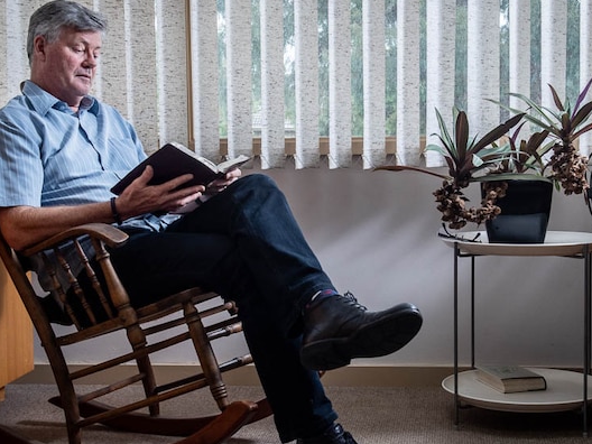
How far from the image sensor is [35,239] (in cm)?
199

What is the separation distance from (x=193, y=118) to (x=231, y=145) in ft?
0.53

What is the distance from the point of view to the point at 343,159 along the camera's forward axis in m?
2.66

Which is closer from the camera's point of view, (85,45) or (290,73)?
(85,45)

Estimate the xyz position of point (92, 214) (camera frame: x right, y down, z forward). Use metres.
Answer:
(-0.47, -0.02, 2.00)

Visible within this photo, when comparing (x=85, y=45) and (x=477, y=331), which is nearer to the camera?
(x=85, y=45)

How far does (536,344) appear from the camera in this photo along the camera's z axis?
2681mm

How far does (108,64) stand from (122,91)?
95 millimetres

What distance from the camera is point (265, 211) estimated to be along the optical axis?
1889 mm

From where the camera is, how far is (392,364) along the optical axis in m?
2.75

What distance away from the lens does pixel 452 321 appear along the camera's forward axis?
8.88 ft

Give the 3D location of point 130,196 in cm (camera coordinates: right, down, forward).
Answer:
(-37, -6, 193)

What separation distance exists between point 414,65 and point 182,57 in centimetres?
72

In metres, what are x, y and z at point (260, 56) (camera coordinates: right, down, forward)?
(-0.11, -0.52, 2.69)

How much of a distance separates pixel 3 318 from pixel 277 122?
991 mm

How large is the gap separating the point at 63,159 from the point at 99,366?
525 mm

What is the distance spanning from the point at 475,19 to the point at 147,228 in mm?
1177

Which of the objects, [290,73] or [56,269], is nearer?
[56,269]

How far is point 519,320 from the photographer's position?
2.69m

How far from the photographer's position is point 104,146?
7.57 feet

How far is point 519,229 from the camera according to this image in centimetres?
220
